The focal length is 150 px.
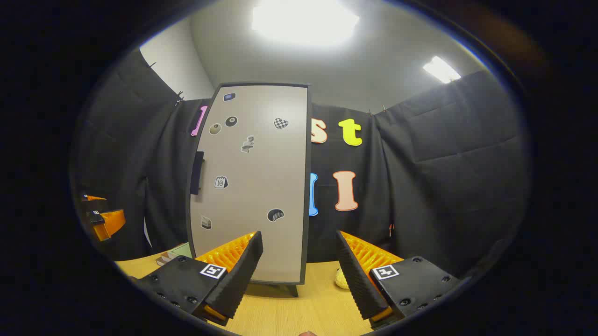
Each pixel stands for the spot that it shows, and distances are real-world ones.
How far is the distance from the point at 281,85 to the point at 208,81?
2.40 metres

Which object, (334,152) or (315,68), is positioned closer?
(334,152)

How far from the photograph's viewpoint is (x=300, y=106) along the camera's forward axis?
0.47 m

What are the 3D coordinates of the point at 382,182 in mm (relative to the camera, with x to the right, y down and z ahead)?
(532, 78, 862)

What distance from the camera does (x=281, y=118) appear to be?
1.490 feet

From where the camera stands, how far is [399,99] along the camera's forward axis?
1.92m

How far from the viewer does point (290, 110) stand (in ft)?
1.52

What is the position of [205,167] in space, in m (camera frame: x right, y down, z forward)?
(-0.289, -0.015, 0.393)

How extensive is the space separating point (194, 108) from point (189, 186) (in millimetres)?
1044

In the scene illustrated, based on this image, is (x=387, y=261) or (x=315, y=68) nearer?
(x=387, y=261)

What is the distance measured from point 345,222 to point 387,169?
0.51 m

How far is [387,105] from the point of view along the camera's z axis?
7.191 ft

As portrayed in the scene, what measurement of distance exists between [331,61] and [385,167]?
1819 mm

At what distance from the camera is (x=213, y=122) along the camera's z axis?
0.43m

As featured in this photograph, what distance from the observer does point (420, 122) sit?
2.113 ft

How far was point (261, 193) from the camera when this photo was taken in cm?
40.1

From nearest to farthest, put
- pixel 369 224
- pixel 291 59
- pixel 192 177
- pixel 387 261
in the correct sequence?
pixel 387 261 < pixel 192 177 < pixel 369 224 < pixel 291 59

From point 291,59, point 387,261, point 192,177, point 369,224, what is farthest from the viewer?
point 291,59

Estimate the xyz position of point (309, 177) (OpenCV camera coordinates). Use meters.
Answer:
(0.028, 0.018, 0.419)

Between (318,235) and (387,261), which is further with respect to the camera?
(318,235)

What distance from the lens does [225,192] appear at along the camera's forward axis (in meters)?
0.39

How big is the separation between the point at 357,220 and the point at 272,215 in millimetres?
751

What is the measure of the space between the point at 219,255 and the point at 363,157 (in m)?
1.15
